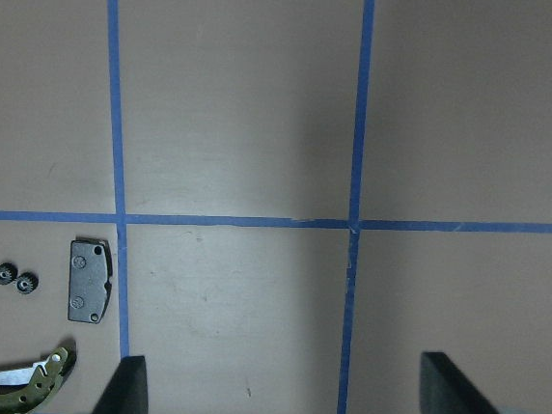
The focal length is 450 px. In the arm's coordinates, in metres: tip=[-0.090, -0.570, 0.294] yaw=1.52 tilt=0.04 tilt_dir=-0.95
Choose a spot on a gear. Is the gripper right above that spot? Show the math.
Gear: pixel (6, 272)
Where the gripper would land: (270, 217)
Gap right in the picture ≈ -0.280 m
Gap up in the picture ≈ -0.055 m
Picture right, in the arm's axes = (cos(yaw), sin(yaw)) = (cos(1.52), sin(1.52)) = (0.051, 0.999)
Picture up, in the arm's axes = (-sin(yaw), cos(yaw)) = (-0.999, 0.051)
Move = gap right × picture right + gap up × picture up = -0.280 × (0.051, 0.999) + (-0.055) × (-0.999, 0.051) = (0.041, -0.283) m
Target = tip + move = (-0.090, -0.570) + (0.041, -0.283) = (-0.049, -0.853) m
Length of the move = √(0.041² + (-0.283)²) = 0.286 m
Lined up (within 0.02 m)? 0.286 ≥ 0.02, so no
